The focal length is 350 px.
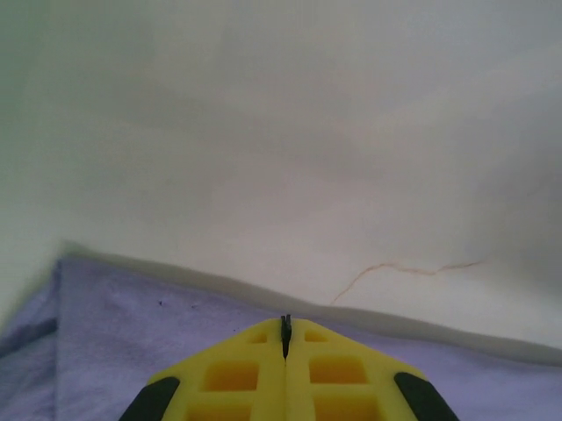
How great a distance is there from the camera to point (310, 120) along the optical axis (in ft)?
0.52

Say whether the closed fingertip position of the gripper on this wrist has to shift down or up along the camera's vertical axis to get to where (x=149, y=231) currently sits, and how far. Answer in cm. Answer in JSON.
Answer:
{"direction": "up", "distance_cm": 2.6}

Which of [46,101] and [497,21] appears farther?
[497,21]

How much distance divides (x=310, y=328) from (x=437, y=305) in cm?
12.6

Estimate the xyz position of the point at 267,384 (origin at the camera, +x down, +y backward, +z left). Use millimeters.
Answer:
(31, -61, 2)

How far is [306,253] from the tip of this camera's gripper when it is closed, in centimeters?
6.9

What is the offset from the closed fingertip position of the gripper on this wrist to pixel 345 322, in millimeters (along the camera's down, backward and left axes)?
(19, -72, -29)

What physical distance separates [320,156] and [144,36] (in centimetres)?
9.0

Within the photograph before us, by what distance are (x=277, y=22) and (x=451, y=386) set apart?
204mm

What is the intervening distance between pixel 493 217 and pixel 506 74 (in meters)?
0.08

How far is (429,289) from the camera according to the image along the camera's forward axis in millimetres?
180

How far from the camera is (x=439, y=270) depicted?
182mm

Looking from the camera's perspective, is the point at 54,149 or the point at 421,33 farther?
the point at 421,33

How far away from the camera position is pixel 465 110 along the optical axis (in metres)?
0.19

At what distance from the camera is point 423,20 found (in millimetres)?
177

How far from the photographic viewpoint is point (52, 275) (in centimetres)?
12.9

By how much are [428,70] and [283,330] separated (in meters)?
0.16

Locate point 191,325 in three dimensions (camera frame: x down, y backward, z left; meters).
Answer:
(0.049, -0.145, 0.038)

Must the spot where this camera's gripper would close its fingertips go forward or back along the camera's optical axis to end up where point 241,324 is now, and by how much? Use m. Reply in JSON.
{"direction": "forward", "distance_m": 0.057}

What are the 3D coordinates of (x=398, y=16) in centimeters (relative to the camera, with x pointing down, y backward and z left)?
(-9.8, -17.3, -5.9)

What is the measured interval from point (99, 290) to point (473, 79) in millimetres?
211

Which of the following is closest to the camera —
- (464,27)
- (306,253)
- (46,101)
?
(46,101)

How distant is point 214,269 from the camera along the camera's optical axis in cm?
14.8

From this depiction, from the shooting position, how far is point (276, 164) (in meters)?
0.15

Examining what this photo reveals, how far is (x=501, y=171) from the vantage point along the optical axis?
19.4cm

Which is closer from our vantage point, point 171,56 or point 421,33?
point 171,56

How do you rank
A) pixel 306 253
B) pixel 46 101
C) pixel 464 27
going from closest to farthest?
pixel 46 101, pixel 306 253, pixel 464 27
